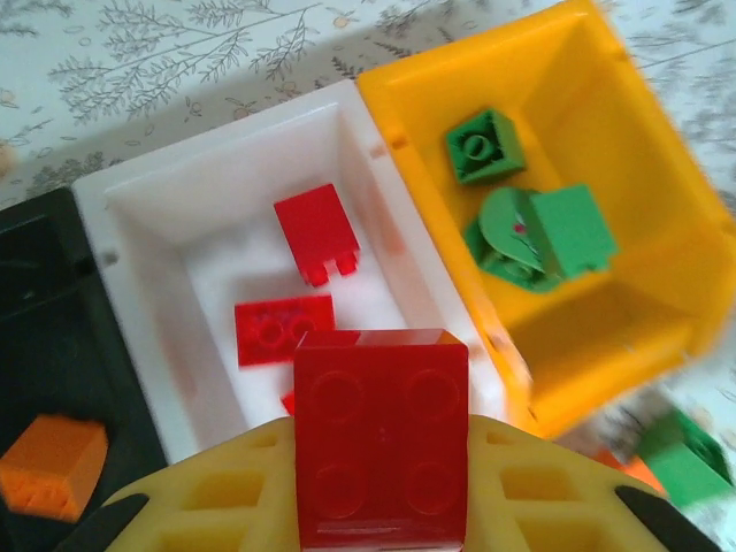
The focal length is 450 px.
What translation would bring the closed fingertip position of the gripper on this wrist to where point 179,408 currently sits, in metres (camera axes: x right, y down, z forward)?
(-0.070, 0.013, 0.065)

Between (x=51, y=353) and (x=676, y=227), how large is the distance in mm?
314

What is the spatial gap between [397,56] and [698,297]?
0.703ft

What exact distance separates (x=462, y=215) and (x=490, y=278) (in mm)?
40

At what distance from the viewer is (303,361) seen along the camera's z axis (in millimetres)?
80

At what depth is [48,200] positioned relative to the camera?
0.563 ft

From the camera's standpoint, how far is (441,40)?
0.935 ft

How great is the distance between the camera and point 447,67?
20.0cm

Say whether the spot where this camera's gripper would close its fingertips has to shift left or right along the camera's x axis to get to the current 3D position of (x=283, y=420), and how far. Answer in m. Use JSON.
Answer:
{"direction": "left", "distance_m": 0.019}

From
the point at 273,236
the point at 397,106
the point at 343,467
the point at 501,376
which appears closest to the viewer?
the point at 343,467

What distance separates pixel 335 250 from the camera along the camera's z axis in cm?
21.8

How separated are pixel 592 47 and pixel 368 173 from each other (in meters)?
0.12

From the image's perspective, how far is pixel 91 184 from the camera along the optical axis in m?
0.17

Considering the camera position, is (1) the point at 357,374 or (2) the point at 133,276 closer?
(1) the point at 357,374

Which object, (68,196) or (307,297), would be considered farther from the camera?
(307,297)

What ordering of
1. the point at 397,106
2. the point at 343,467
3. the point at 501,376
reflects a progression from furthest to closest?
the point at 397,106 > the point at 501,376 > the point at 343,467

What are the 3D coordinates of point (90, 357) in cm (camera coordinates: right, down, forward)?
(-14.7, 4.2, 23.2)

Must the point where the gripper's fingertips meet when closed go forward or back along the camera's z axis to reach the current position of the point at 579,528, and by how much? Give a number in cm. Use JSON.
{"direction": "back", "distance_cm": 3.6}

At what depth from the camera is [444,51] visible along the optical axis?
0.646ft

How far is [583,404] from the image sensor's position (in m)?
0.21

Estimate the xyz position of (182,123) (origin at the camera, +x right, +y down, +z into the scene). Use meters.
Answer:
(-0.113, -0.091, 0.264)

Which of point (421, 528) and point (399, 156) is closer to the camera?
point (421, 528)

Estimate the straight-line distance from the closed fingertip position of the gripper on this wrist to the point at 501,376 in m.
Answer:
0.09

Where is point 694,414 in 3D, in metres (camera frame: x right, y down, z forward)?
(0.179, 0.077, 0.247)

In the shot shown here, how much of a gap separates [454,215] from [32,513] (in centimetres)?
26.3

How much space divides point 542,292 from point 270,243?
0.504 feet

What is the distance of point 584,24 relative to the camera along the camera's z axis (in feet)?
0.67
